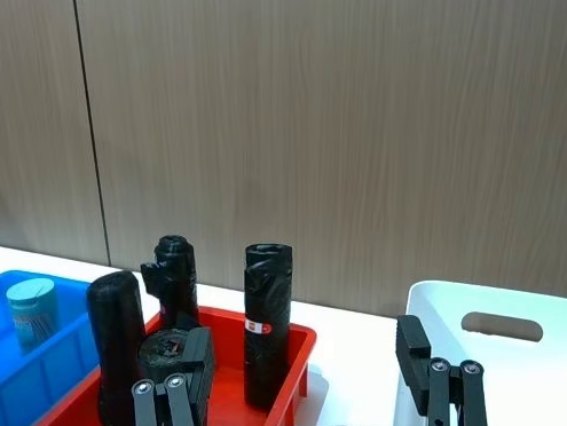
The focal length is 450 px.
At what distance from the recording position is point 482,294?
464 millimetres

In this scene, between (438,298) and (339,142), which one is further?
(339,142)

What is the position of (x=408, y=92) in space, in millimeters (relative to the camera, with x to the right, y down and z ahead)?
(145, -141, 516)

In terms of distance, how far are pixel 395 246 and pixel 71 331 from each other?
38.9 centimetres

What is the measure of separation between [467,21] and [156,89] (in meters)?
0.41

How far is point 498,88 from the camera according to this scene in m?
0.48

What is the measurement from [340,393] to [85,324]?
0.28 m

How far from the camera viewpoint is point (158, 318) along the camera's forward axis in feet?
1.59

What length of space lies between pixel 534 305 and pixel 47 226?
0.73m

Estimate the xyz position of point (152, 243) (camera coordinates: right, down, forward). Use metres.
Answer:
(-0.204, 0.047, 0.715)

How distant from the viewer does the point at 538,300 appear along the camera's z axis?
450 mm

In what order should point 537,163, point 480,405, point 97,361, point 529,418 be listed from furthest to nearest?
point 97,361, point 537,163, point 529,418, point 480,405

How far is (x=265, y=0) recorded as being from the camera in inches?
21.04

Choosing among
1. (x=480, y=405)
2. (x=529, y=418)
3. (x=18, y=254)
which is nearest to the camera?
(x=480, y=405)

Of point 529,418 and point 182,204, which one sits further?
point 182,204

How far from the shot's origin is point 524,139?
49.1 centimetres

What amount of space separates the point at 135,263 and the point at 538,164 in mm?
596

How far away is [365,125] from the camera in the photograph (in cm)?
54.5

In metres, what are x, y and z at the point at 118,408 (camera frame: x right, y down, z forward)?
(-0.140, 0.165, 0.390)

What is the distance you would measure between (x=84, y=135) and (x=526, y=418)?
67.6 centimetres

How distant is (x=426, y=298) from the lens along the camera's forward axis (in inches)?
18.61

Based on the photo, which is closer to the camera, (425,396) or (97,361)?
(425,396)

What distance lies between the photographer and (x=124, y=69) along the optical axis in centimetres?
62.9
